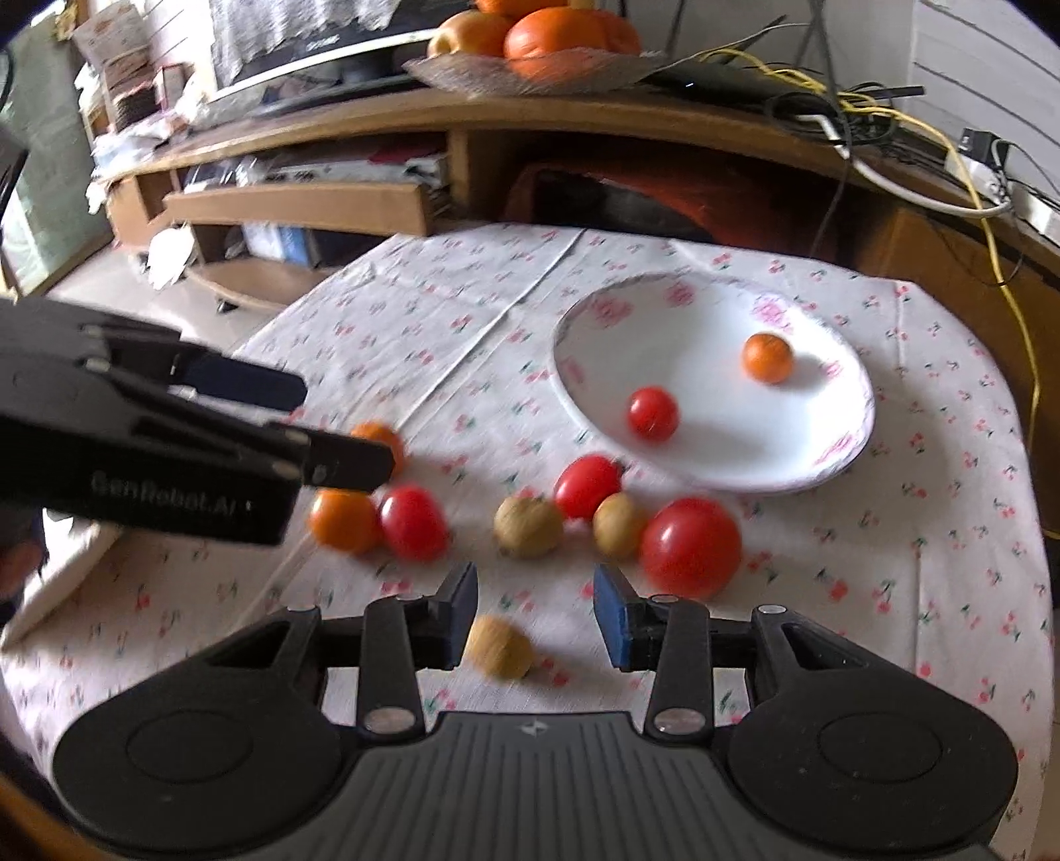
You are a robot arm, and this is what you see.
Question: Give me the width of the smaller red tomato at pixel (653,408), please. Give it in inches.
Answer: Close to 1.0 inches.

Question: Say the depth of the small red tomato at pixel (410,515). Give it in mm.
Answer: The depth is 207 millimeters.

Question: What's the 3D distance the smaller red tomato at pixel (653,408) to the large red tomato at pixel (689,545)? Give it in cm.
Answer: Somewhere around 8.0 centimeters.

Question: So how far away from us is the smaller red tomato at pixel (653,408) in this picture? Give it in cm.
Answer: Looks like 23.3 centimeters.

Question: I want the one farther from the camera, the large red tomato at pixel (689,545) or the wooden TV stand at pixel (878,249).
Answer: I'd go with the wooden TV stand.

